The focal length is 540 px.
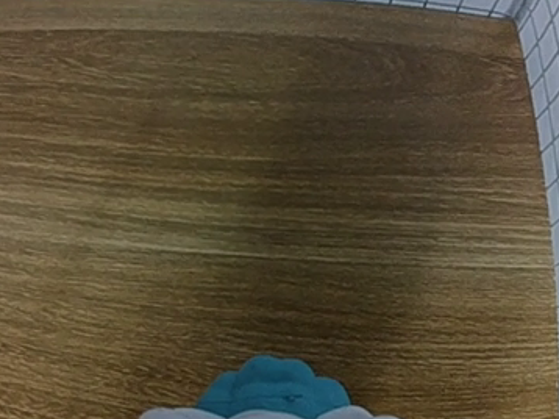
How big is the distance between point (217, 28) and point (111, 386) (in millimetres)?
118

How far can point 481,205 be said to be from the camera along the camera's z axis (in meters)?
0.154

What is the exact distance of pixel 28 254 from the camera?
0.147 meters

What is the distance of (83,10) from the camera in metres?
0.177

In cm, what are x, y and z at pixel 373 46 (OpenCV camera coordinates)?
(3.2, -5.4, 17.2)

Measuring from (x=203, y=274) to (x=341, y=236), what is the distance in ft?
0.130

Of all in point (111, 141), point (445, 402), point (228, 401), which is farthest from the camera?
point (111, 141)

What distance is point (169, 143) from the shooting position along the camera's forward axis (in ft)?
0.522

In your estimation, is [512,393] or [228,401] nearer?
[228,401]

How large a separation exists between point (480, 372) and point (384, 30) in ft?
0.376

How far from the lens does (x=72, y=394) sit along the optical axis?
5.28 inches

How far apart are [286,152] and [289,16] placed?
0.171ft

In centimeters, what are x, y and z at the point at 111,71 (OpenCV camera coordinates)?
(-5.6, -4.5, 16.8)

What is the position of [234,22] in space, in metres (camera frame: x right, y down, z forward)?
(-0.015, -0.063, 0.175)

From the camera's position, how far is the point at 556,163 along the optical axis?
0.503 feet

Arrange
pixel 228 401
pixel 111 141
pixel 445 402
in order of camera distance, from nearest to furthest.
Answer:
pixel 228 401, pixel 445 402, pixel 111 141

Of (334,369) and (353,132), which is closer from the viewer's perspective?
(334,369)

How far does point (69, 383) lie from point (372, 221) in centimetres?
9.7

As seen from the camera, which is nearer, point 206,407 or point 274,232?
point 206,407

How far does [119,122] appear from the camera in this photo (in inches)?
6.35

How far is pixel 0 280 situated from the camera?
144 millimetres

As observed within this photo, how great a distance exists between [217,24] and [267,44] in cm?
1.9

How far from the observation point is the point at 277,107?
0.537 feet
